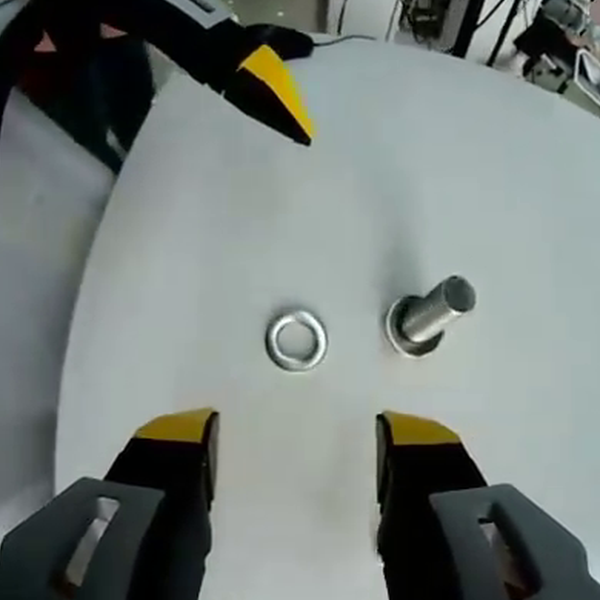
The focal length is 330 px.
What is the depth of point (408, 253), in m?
0.209
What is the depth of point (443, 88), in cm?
29.0
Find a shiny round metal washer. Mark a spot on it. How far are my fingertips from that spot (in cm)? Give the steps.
Where the fingertips would meet: pixel (293, 421), depth ≈ 12.5 cm
Shiny round metal washer: pixel (290, 362), depth ≈ 18.1 cm
Ahead = object depth - fingertip depth = 18.1 - 12.5 = 5.6 cm
Right of the fingertips ≈ -0.1 cm
Down from the fingertips ≈ -1.1 cm
Straight-line distance = √(ahead² + right² + down²) = √(5.6² + (-0.1)² + (-1.1)²) = 5.7 cm
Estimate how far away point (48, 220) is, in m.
0.193
